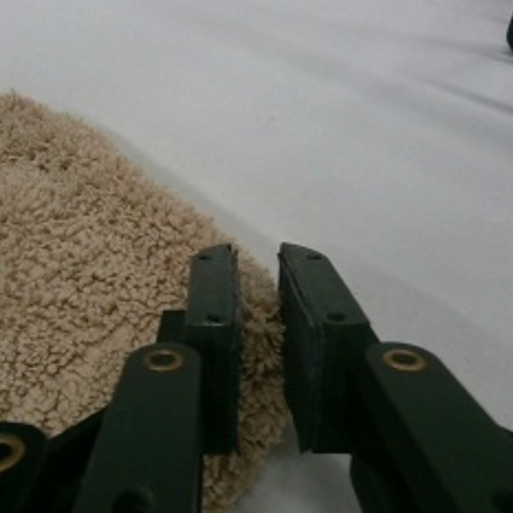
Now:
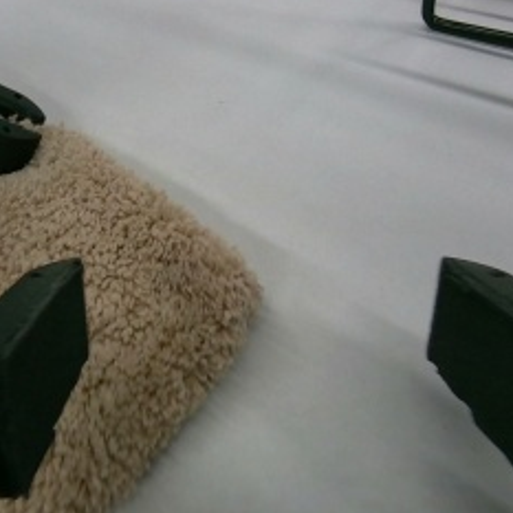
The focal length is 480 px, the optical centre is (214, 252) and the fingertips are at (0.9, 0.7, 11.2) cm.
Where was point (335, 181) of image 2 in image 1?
[407, 223]
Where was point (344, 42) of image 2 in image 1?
[415, 62]
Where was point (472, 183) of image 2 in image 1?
out of view
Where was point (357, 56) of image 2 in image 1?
[430, 78]
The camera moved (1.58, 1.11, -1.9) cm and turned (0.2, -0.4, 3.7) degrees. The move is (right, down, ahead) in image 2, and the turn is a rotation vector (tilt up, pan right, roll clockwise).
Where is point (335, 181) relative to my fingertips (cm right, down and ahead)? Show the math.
In image 1: (407, 223)
Lens distortion: small
Without the rotation = (407, 223) rotated by (-0.2, 0.4, -3.7) degrees = (409, 212)
Parallax in x = 409 - 335 = 74 px
Pixels from centre = 409 - 214 = 195 px
Depth = (focal length × move right - pixels from centre × move ahead) / parallax = (480 × 1.58 - 195 × (-1.9)) / 74 = (758.4 - (-370.5)) / 74 = 1128.9 / 74 = 15.3 cm
Right of the camera = (x - centre x) × depth / focal length = (335 - 214) × 15.3 / 480 = 3.9 cm
Down from the camera = (y - centre y) × depth / focal length = (181 - 252) × 15.3 / 480 = -2.3 cm
From the fingertips = (right, down, depth) - fingertips = (3.9, -2.3, 15.3) - (0.9, 0.7, 11.2) = (3.0, -3.0, 4.1) cm
Would the fingertips close on that exact spot? no
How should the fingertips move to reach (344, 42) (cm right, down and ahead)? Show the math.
In image 1: (415, 62)
Lens distortion: small
Without the rotation = (415, 62) rotated by (-0.2, 0.4, -3.7) degrees = (406, 51)
Parallax in x = 406 - 344 = 62 px
Pixels from centre = 406 - 214 = 192 px
Depth = (focal length × move right - pixels from centre × move ahead) / parallax = (480 × 1.58 - 192 × (-1.9)) / 62 = (758.4 - (-364.8)) / 62 = 1123.2 / 62 = 18.1 cm
Right of the camera = (x - centre x) × depth / focal length = (344 - 214) × 18.1 / 480 = 4.9 cm
Down from the camera = (y - centre y) × depth / focal length = (42 - 252) × 18.1 / 480 = -7.9 cm
From the fingertips = (right, down, depth) - fingertips = (4.9, -7.9, 18.1) - (0.9, 0.7, 11.2) = (4.0, -8.6, 6.9) cm
Would the fingertips close on that exact spot? no
